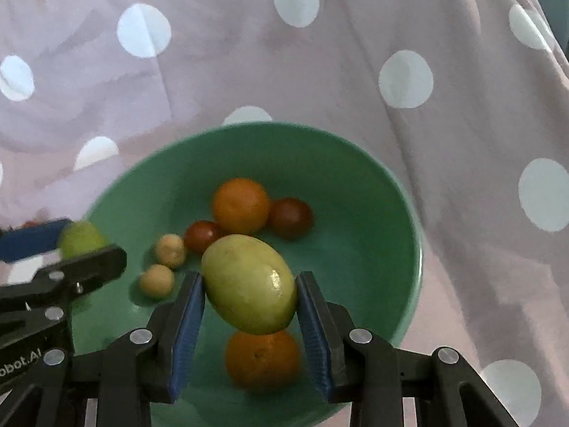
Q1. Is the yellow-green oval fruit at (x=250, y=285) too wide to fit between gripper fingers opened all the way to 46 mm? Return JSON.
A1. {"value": false}

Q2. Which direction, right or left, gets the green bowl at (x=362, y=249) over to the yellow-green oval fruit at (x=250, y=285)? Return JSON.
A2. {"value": "left"}

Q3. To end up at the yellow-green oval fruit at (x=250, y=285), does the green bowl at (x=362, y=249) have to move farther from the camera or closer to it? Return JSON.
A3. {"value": "closer"}

